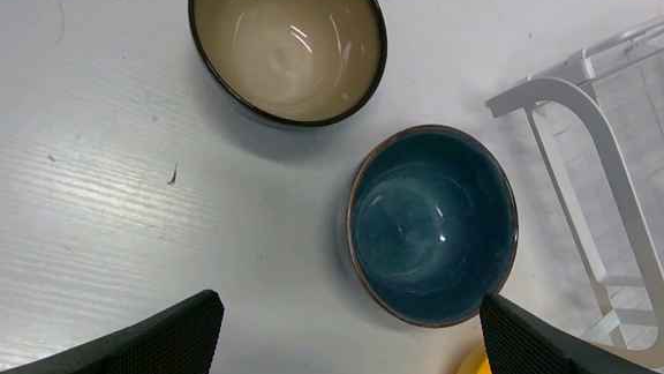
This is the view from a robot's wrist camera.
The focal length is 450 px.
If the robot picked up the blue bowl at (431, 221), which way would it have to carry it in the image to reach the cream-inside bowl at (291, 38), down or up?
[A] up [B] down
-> A
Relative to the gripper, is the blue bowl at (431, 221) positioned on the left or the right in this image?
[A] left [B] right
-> B
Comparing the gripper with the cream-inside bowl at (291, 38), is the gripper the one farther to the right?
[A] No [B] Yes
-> B
